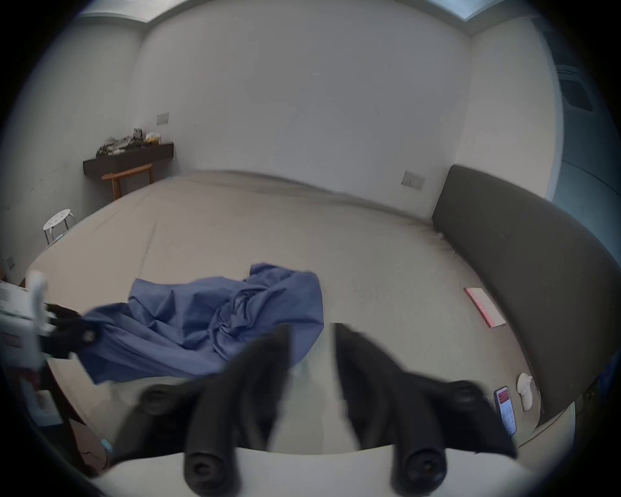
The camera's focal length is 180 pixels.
### In the actual world, point (256,138) is how far from point (312,270) in centimeters?
112.9

### Give me the depth of point (299,136). [centimeters]
110.3

### How far is point (312,270) from where the picture was taken in centimeters?
49.8

